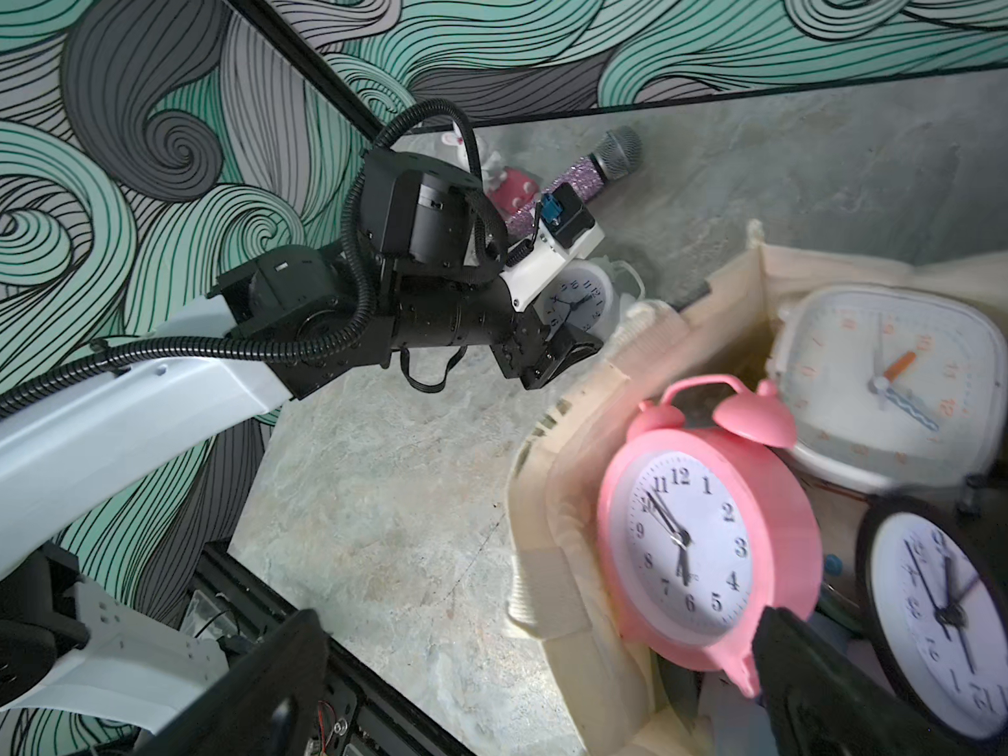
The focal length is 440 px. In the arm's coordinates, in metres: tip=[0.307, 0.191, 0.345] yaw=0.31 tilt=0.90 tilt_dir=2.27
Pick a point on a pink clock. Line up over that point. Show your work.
Pink clock: at (700, 539)
Going straight down, the gripper lands at: (660, 589)
Error right in the picture ≈ 0.023 m
Error up in the picture ≈ 0.022 m
Picture right, in the arm's axes = (cos(yaw), sin(yaw)) = (cos(0.31), sin(0.31)) = (0.952, 0.305)
Picture up, in the arm's axes = (-sin(yaw), cos(yaw)) = (-0.305, 0.952)
Move = error right × picture right + error up × picture up = 0.023 × (0.952, 0.305) + 0.022 × (-0.305, 0.952) = (0.015, 0.028) m
New position = tip + move = (0.307, 0.191) + (0.015, 0.028) = (0.322, 0.219) m
Distance to move = √(0.015² + 0.028²) = 0.032 m
Lined up before the move (within 0.02 m)? 0.032 ≥ 0.02, so no
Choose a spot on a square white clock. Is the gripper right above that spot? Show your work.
Square white clock: at (889, 384)
Going straight down, the gripper lands at: (660, 589)
Error right in the picture ≈ 0.112 m
Error up in the picture ≈ 0.086 m
Picture right, in the arm's axes = (cos(yaw), sin(yaw)) = (cos(0.31), sin(0.31)) = (0.952, 0.305)
Picture up, in the arm's axes = (-sin(yaw), cos(yaw)) = (-0.305, 0.952)
Move = error right × picture right + error up × picture up = 0.112 × (0.952, 0.305) + 0.086 × (-0.305, 0.952) = (0.080, 0.116) m
New position = tip + move = (0.307, 0.191) + (0.080, 0.116) = (0.387, 0.307) m
Distance to move = √(0.080² + 0.116²) = 0.141 m
Lined up (within 0.02 m)? 0.141 ≥ 0.02, so no
